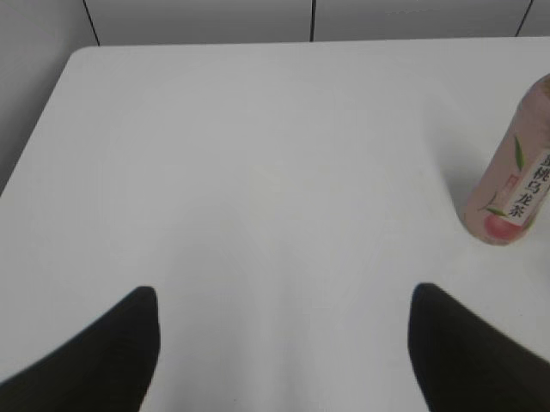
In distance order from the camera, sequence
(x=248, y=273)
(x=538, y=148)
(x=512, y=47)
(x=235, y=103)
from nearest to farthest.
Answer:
(x=538, y=148) < (x=248, y=273) < (x=235, y=103) < (x=512, y=47)

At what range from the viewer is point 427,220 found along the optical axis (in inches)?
18.19

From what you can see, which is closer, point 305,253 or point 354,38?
point 305,253

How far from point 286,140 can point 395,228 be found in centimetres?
18.1

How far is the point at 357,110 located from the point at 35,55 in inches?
18.23

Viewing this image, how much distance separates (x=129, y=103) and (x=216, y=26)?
25.9 cm

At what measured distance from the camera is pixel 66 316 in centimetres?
38.9

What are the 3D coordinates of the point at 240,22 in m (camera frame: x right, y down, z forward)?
(-0.062, -0.301, 0.755)

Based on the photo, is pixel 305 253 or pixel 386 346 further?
pixel 305 253

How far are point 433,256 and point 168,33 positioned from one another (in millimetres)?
597

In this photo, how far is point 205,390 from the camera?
1.139ft

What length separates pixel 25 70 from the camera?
59.0cm

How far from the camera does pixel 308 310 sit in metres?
0.393

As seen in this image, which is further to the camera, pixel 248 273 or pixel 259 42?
pixel 259 42

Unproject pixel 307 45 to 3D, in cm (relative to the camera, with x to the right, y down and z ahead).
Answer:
(5.3, -23.9, 69.5)

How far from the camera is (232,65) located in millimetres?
655

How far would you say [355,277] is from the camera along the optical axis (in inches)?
16.34

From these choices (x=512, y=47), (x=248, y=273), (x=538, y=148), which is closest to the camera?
(x=538, y=148)

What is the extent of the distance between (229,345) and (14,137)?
422 millimetres

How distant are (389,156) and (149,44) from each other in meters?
0.501

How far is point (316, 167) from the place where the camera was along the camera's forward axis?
20.19 inches

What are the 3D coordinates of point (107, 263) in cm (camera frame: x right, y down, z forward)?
(-16.7, 7.1, 42.5)

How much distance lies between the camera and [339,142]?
544mm
